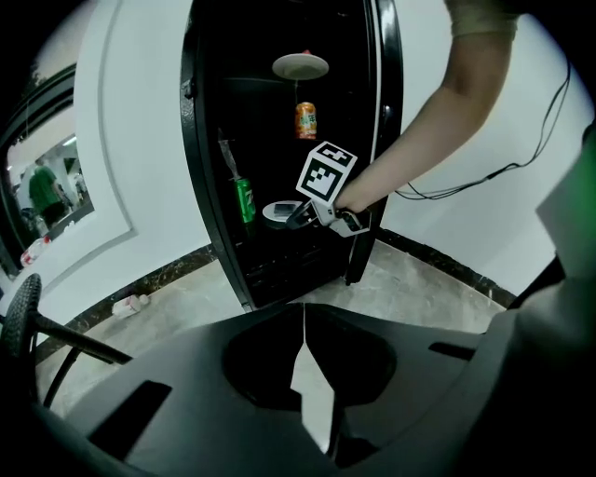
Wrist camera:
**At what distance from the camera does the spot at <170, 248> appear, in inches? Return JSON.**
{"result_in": 16.6}

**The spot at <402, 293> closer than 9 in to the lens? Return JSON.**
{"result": false}

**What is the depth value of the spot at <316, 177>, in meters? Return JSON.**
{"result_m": 0.190}

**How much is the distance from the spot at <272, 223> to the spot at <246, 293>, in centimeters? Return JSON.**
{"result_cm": 18.0}

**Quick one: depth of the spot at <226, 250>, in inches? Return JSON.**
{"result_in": 9.1}

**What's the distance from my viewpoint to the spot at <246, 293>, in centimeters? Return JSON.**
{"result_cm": 30.3}

